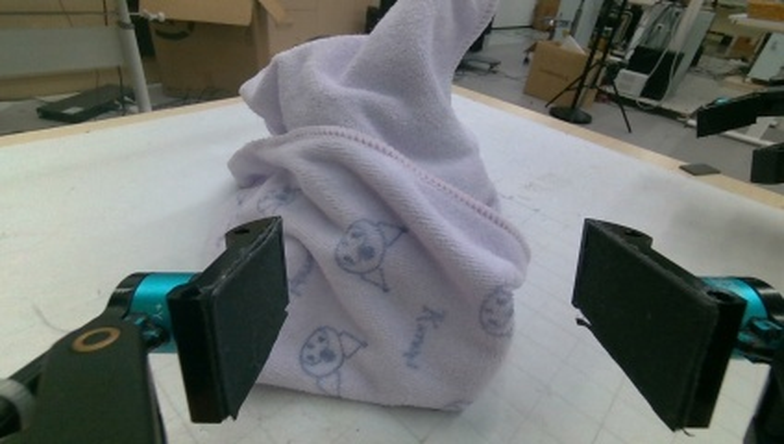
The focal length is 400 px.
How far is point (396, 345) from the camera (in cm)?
15.7
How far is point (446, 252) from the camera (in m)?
0.144
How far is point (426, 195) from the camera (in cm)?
15.5
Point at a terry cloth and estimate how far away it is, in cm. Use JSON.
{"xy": [407, 254], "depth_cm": 15.3}
